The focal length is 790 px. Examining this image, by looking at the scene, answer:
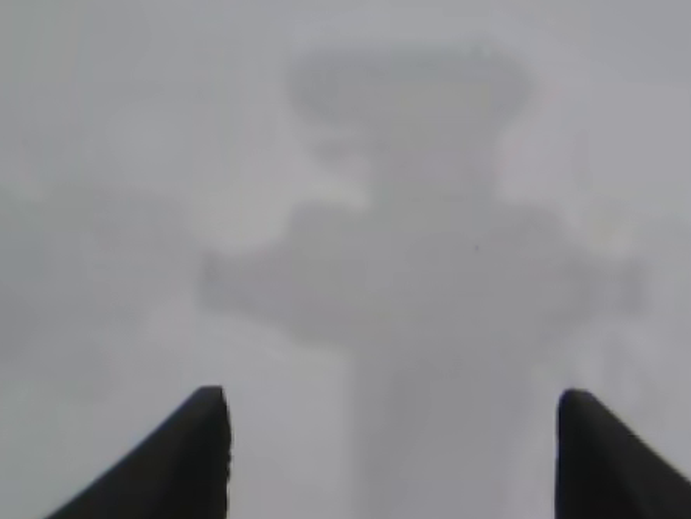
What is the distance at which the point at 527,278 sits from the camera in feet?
1.11

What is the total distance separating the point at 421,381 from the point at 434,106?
11.9cm

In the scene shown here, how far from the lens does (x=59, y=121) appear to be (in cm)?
34.9

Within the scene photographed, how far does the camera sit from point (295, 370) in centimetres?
35.2

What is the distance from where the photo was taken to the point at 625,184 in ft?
1.08

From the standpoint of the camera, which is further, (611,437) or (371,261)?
(371,261)

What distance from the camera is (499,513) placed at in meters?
0.35

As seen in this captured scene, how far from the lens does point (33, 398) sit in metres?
0.36

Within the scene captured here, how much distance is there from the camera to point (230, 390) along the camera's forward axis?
35.6cm

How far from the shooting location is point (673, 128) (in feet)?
1.07

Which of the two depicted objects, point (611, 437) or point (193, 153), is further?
point (193, 153)

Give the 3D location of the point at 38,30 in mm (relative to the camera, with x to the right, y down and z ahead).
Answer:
(-129, -97, 345)

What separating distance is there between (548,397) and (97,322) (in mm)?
200

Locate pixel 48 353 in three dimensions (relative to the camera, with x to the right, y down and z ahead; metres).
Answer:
(-0.129, 0.041, 0.361)

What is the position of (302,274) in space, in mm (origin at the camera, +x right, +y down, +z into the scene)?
(-19, 6, 347)

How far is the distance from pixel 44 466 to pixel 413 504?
16.4 cm

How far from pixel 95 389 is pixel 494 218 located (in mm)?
190

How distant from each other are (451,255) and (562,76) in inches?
3.49

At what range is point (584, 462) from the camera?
0.10 m

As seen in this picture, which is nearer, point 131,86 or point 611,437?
point 611,437

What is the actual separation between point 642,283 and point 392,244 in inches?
4.26
